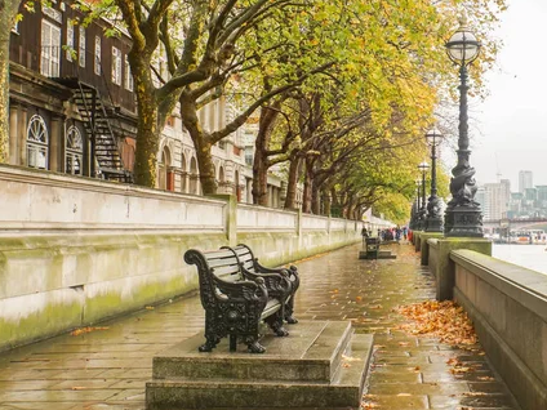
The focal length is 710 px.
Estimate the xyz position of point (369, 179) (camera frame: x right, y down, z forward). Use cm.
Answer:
(779, -204, 5695)

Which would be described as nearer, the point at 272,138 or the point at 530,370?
the point at 530,370

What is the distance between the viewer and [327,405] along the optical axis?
5.35 m

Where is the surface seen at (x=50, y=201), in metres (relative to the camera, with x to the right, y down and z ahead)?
(-2.82, -0.04, 9.14)

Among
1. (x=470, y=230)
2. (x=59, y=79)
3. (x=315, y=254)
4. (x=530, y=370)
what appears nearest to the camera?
(x=530, y=370)

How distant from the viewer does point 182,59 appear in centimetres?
1587

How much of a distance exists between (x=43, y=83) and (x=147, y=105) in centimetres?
1082

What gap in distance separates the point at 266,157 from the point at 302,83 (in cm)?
617

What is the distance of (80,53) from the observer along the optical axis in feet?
92.1

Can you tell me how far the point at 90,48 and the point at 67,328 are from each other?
2211cm

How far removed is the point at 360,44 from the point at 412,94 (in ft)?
13.8

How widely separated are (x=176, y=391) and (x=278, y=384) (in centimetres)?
78

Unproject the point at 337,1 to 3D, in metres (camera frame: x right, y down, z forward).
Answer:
(1.37, -4.37, 15.12)

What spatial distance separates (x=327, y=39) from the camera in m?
16.9

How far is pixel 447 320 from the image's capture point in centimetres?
993

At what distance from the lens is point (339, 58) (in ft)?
54.4

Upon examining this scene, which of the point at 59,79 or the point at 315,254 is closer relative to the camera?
the point at 59,79

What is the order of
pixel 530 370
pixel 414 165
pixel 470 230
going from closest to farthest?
pixel 530 370
pixel 470 230
pixel 414 165

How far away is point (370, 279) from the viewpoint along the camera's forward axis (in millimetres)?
18184

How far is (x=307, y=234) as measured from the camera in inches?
1261

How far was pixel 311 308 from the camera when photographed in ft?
38.9

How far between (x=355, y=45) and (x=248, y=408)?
11.9m

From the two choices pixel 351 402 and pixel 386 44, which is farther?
pixel 386 44
